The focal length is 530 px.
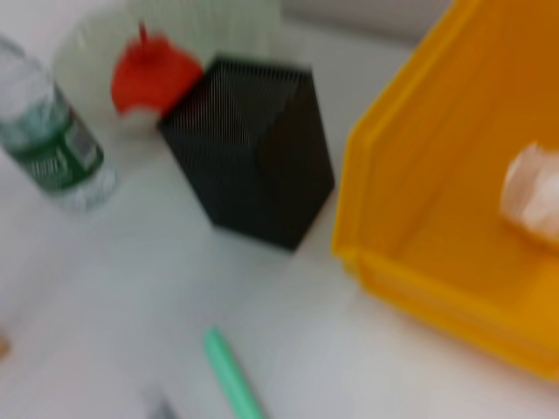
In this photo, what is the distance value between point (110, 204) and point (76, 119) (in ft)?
0.254

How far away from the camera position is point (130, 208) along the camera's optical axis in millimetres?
434

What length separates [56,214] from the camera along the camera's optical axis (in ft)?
1.471

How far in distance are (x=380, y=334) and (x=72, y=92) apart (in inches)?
14.00

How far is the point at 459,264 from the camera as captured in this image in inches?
13.09

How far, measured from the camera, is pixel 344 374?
0.309 metres

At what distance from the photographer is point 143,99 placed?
442 mm

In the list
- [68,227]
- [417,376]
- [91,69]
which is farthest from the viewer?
[91,69]

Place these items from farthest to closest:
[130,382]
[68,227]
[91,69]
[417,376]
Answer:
[91,69], [68,227], [130,382], [417,376]

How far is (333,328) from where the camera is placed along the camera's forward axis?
328mm

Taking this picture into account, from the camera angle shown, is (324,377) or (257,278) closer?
(324,377)

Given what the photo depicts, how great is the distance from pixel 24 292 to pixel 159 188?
0.128m

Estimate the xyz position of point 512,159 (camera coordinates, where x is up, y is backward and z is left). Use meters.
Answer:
(0.036, -0.372, -0.159)

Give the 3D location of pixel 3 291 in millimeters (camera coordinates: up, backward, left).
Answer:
(-61, -406, 214)

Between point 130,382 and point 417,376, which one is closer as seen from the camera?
point 417,376

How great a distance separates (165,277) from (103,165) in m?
0.114

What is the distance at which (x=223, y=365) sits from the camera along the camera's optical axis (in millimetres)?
315

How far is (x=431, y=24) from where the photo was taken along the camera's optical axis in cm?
46.0

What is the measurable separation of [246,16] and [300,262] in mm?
269

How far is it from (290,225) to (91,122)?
23.8 centimetres

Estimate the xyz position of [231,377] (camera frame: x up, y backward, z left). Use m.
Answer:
(-0.097, -0.308, 0.031)

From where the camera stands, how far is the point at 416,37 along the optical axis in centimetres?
47.8

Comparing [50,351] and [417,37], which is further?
[417,37]
